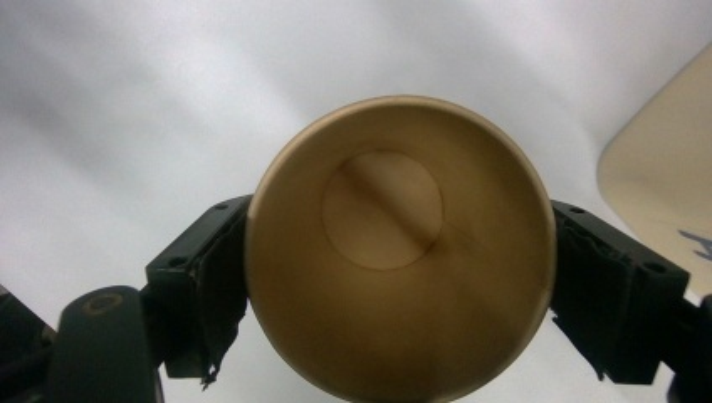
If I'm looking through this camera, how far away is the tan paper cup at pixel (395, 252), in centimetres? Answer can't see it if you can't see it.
Roughly 16.2 cm

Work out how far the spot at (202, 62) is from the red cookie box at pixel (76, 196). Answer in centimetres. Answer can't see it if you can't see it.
can't see it

